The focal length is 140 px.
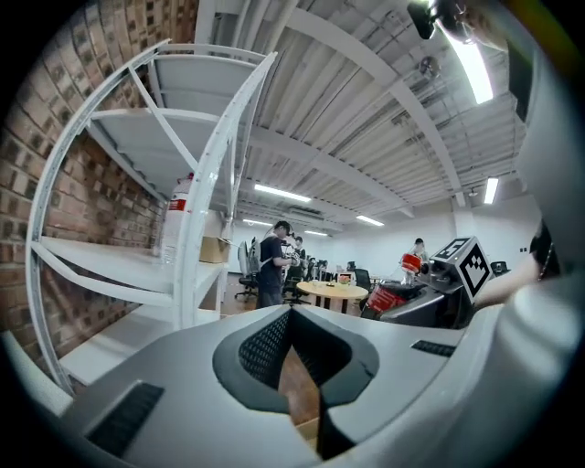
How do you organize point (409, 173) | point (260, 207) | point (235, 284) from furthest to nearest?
point (260, 207) → point (235, 284) → point (409, 173)

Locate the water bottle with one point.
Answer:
(178, 206)

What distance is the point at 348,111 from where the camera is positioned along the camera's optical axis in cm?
138.4

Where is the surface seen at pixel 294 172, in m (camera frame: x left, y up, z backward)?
(-0.053, 1.330, -2.928)

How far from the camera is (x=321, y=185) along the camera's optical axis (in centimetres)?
331.1

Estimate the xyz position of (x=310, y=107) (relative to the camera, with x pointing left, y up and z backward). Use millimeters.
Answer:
(-235, 1637, -1441)

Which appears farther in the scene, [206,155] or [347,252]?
[347,252]

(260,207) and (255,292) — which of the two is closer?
(255,292)

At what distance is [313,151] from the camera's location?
2166mm

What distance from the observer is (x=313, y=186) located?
3.450 meters

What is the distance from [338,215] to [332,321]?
4661 mm

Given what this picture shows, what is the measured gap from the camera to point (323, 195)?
3.836m

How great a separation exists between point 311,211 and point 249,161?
279.0 centimetres

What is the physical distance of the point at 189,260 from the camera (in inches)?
7.84

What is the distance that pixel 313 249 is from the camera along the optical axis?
5107 millimetres

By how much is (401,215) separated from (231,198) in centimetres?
534.0

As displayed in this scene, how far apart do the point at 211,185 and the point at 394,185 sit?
3.811m

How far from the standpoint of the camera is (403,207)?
11.083 feet
